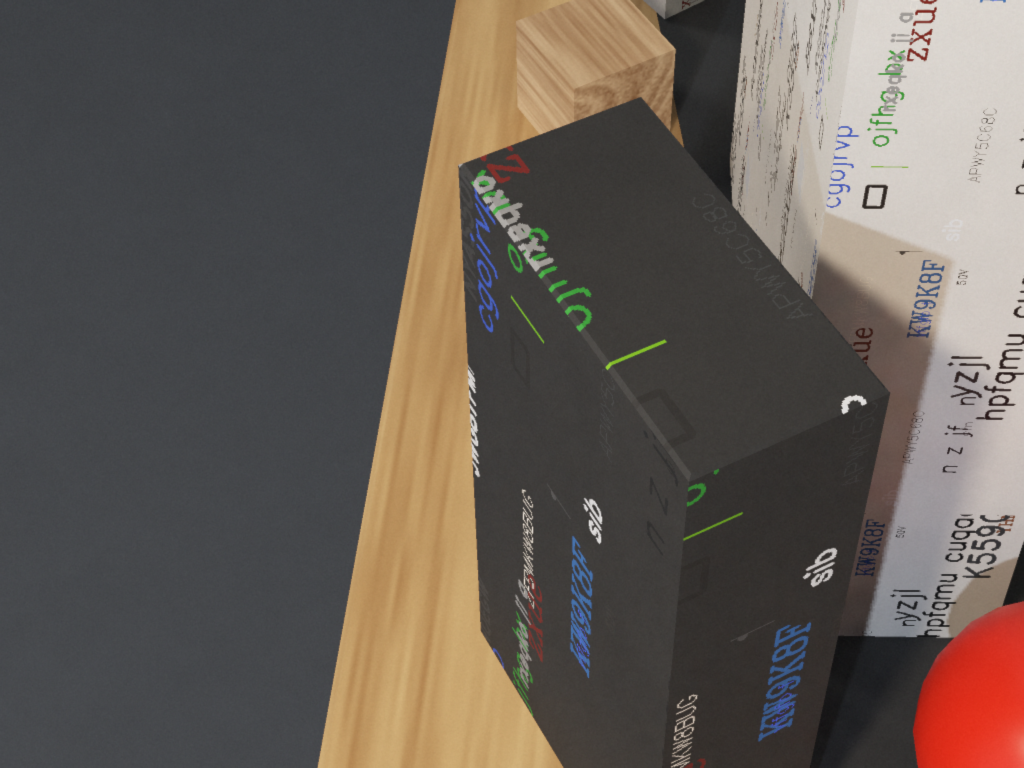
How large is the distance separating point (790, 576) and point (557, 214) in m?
0.08

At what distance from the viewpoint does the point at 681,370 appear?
31.9 cm

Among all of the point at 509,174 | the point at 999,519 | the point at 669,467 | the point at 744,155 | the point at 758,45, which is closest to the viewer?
the point at 669,467

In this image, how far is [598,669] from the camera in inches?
15.41

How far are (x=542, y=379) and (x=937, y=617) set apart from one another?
0.15 m

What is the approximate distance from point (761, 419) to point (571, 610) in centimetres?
9.4

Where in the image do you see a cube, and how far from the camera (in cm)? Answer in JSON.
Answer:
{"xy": [590, 62], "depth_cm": 55.3}

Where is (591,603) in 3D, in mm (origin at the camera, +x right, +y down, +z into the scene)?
(15, 43, 379)

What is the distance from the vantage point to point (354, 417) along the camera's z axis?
65.30 inches

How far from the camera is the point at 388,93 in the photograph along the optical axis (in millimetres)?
1917

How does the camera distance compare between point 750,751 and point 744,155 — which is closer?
point 750,751

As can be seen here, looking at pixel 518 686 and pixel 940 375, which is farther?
pixel 518 686

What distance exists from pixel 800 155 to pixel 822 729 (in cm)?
14.0

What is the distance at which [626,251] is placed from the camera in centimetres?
33.6

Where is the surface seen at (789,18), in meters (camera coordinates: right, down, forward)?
(0.060, -0.079, 0.421)

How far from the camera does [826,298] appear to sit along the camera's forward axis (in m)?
0.38

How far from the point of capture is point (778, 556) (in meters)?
0.34

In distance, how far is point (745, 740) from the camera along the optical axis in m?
0.39
